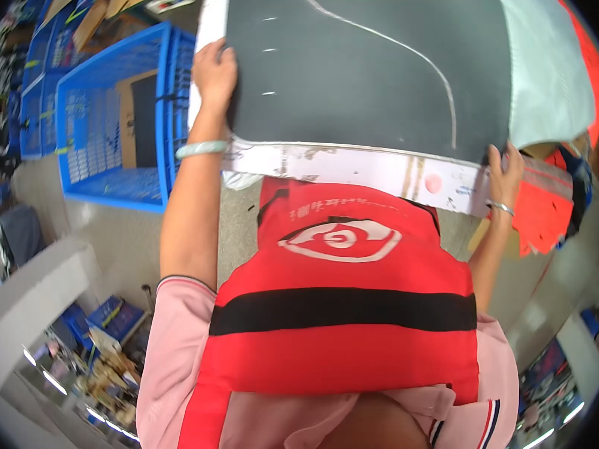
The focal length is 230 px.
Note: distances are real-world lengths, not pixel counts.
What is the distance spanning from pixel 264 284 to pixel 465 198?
389 millimetres

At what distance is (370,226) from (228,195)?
105.1 centimetres

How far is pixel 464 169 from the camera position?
32.6 cm

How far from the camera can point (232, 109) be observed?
0.338 meters

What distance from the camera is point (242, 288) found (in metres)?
0.205

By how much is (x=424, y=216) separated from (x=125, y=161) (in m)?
1.461

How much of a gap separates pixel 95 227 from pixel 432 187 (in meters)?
2.173

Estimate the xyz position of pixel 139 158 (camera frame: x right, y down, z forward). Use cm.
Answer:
(-89.7, -37.3, 103.0)

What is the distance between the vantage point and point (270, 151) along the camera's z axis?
1.208 ft

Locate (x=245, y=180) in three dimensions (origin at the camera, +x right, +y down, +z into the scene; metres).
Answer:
(-0.219, -0.180, 0.908)

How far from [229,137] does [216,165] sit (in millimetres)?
99

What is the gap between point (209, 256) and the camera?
285 millimetres

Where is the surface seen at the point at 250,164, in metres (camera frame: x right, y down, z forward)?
(-0.083, -0.104, 0.381)

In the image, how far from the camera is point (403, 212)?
31.1 cm

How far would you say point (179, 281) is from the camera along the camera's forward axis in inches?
8.98

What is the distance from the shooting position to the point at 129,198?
2.322ft

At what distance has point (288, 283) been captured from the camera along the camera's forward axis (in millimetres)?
192
